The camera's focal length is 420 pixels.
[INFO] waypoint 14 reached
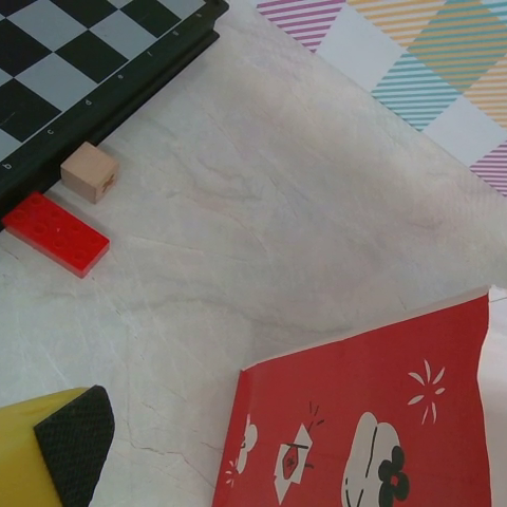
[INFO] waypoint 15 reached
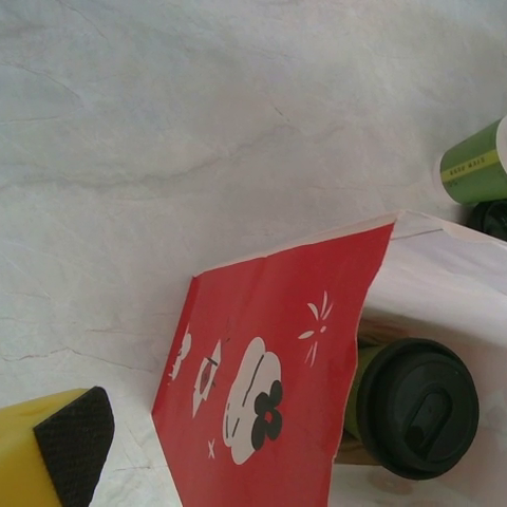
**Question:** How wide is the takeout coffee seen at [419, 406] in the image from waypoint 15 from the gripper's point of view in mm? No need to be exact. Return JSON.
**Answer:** {"value_mm": 84}

